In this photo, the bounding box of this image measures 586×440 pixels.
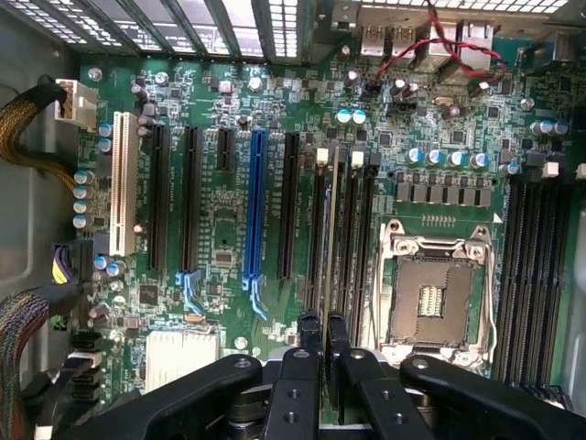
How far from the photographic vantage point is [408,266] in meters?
0.23

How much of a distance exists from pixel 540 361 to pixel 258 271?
0.642ft

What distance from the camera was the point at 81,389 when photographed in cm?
23.3

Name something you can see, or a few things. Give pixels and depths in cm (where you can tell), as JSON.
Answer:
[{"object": "ram", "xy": [330, 229]}, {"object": "open processor socket", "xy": [435, 293], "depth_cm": 23.4}]

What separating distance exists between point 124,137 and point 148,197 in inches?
1.52

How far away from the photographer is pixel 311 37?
198 millimetres

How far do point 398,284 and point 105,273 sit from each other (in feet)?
0.62

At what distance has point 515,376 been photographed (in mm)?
235

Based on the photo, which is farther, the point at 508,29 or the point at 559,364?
the point at 559,364

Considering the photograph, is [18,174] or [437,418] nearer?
[437,418]

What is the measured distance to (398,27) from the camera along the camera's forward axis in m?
0.21

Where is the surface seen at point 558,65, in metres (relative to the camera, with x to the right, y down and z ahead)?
(0.156, -0.093, 0.209)

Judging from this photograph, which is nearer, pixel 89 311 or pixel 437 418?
pixel 437 418

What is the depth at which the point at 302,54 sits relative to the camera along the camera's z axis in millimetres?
210

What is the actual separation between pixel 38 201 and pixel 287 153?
0.15 m

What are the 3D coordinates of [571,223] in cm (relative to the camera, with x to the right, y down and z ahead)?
(18.2, -0.1, 23.2)

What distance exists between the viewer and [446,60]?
204 millimetres

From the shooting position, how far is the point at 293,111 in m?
0.23
